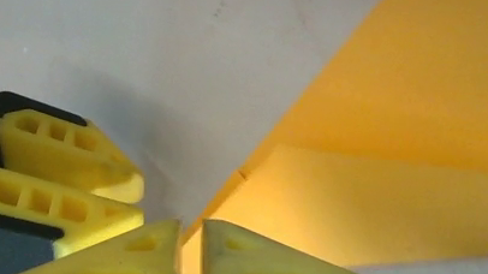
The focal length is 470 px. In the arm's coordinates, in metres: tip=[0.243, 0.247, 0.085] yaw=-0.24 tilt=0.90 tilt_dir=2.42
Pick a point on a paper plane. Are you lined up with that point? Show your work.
Paper plane: pixel (428, 121)
Where the gripper would land if lowered vertically: (377, 169)
Error right in the picture ~ 0.014 m
Error up in the picture ~ 0.017 m
Picture right, in the arm's axes = (cos(yaw), sin(yaw)) = (cos(-0.24), sin(-0.24)) = (0.971, -0.238)
Picture up, in the arm's axes = (-sin(yaw), cos(yaw)) = (0.238, 0.971)
Move = error right * picture right + error up * picture up = 0.014 * (0.971, -0.238) + 0.017 * (0.238, 0.971) = (0.018, 0.013) m
Goal = tip + move = (0.243, 0.247) + (0.018, 0.013) = (0.261, 0.260) m
Distance to move = sqrt(0.018**2 + 0.013**2) = 0.022 m
Lined up (within 0.02 m)? 0.022 >= 0.02, so no
